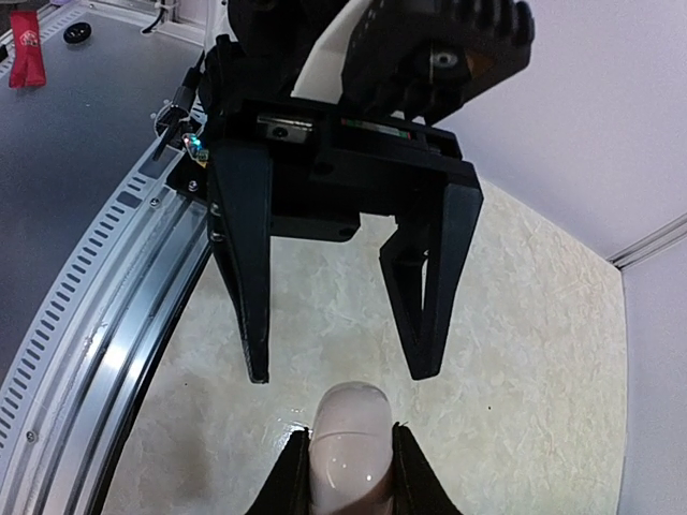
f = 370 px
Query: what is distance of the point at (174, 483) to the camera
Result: 0.257 m.
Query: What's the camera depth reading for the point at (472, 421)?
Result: 0.378 m.
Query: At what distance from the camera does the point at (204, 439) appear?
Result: 0.285 m.
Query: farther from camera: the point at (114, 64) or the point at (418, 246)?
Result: The point at (114, 64).
